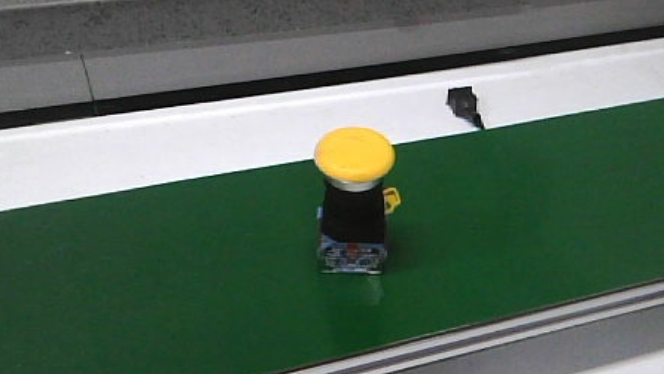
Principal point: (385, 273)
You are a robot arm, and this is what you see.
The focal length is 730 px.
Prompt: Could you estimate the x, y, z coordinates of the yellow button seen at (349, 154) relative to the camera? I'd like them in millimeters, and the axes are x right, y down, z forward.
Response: -17, -56, 339

